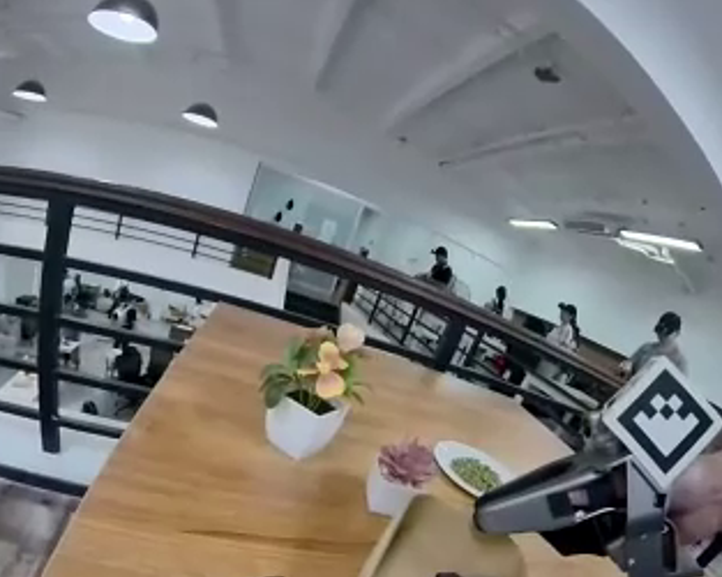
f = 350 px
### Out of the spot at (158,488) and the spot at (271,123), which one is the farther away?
spot at (271,123)

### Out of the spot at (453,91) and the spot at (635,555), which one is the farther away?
spot at (453,91)

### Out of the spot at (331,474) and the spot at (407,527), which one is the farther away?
spot at (331,474)

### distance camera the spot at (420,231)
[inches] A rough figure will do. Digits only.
256

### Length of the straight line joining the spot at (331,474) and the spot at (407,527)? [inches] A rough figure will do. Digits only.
5

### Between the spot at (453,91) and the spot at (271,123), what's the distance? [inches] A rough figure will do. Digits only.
112

